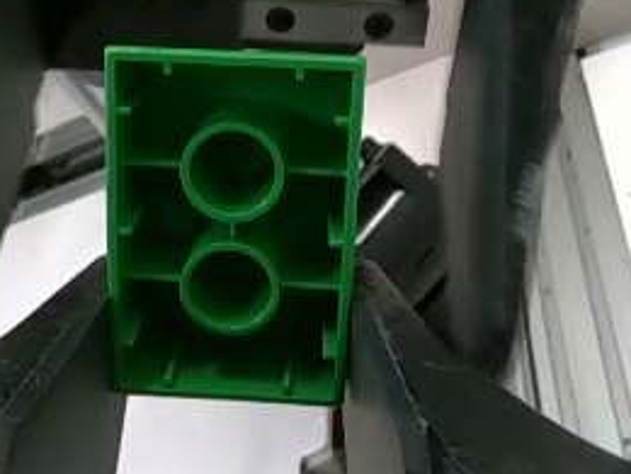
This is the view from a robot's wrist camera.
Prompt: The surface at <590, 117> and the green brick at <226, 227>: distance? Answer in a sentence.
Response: The Euclidean distance from the surface at <590, 117> to the green brick at <226, 227> measures 597 millimeters.

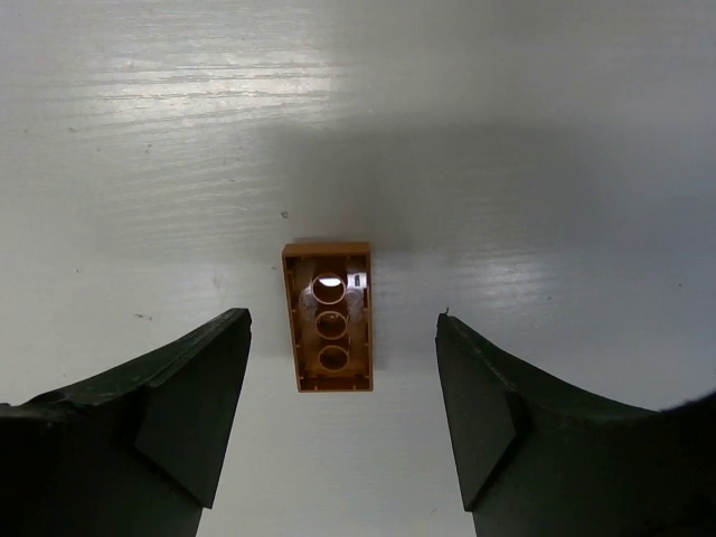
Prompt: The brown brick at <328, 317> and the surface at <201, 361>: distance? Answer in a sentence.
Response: The Euclidean distance from the brown brick at <328, 317> to the surface at <201, 361> measures 72 millimeters.

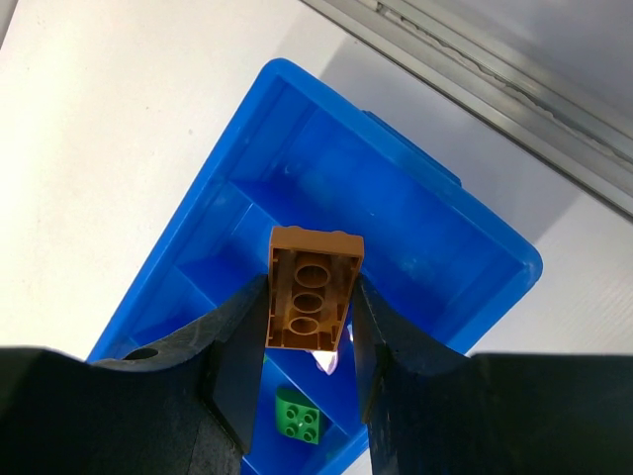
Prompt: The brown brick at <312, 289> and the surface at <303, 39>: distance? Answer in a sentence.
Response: The Euclidean distance from the brown brick at <312, 289> to the surface at <303, 39> measures 248 millimeters.

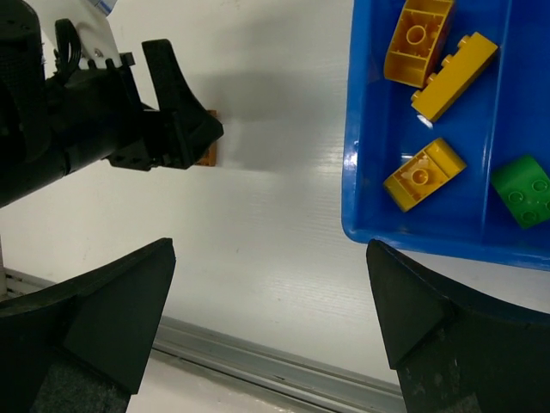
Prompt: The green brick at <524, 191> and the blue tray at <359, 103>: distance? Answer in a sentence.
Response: The Euclidean distance from the green brick at <524, 191> to the blue tray at <359, 103> measures 136 millimeters.

